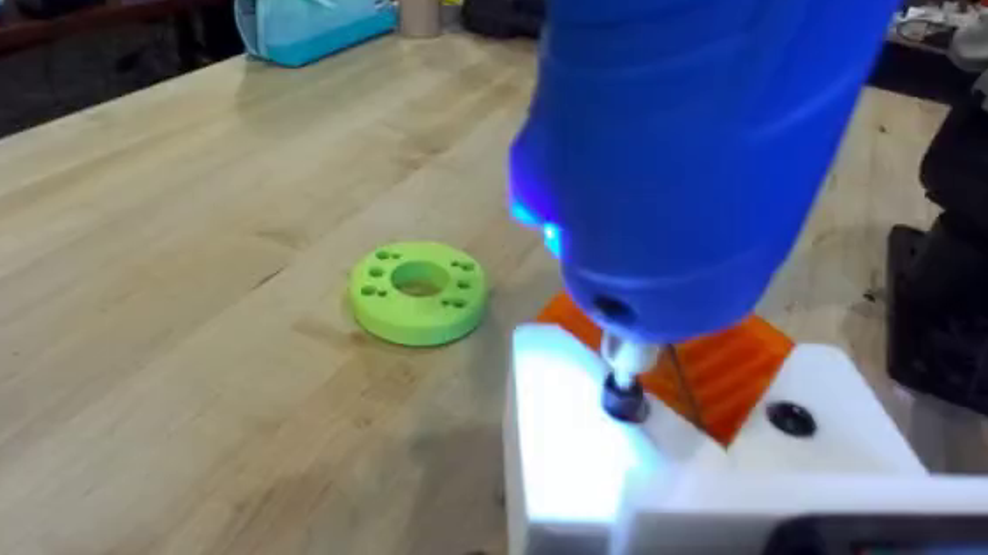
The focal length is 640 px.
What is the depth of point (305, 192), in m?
0.542
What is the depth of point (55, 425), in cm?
33.7
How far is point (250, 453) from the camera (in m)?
0.332
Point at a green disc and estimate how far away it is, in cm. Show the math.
Position in the image: (420, 282)
Edges: (349, 294), (486, 294)
Span in the image = 486 - 349 = 137 px
Actual span: about 8.8 cm
Depth = focal length * actual span / span in the image = 640 * 8.8 / 137 = 41.1 cm
